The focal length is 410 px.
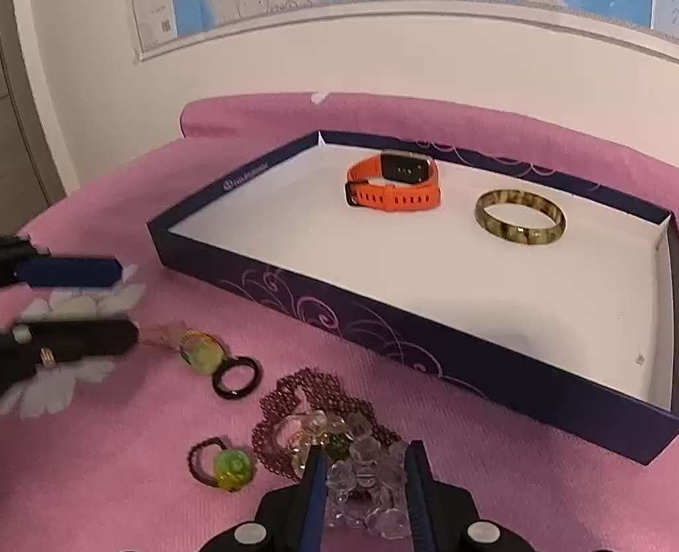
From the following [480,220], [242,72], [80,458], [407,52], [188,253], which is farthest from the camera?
[242,72]

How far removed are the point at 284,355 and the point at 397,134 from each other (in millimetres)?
300

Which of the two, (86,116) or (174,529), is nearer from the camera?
(174,529)

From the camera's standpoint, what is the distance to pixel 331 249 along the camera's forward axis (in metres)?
0.246

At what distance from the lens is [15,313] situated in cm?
25.3

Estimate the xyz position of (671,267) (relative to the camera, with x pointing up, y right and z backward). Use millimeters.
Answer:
(16, 192, -182)

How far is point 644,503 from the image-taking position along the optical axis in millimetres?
100

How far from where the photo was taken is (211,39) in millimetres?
520

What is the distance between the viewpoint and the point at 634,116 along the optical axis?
0.263 metres

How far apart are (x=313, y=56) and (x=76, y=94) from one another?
0.891 metres

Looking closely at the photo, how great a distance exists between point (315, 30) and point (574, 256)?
15.06 inches

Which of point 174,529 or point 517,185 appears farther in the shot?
point 517,185

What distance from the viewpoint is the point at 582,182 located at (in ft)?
0.802

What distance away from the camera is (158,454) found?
145 millimetres

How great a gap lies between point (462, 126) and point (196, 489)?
14.12 inches

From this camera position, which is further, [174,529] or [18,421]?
[18,421]

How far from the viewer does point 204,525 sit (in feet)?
0.389

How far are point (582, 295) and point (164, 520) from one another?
0.224 m

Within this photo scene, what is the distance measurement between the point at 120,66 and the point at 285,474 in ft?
2.960

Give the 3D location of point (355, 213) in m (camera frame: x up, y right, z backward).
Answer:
(0.043, 0.011, -0.279)

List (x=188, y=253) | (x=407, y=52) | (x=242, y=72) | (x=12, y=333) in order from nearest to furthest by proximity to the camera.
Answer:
1. (x=12, y=333)
2. (x=188, y=253)
3. (x=407, y=52)
4. (x=242, y=72)

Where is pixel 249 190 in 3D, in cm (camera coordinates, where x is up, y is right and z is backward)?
(6.8, -7.0, -31.0)

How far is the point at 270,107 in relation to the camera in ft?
1.617
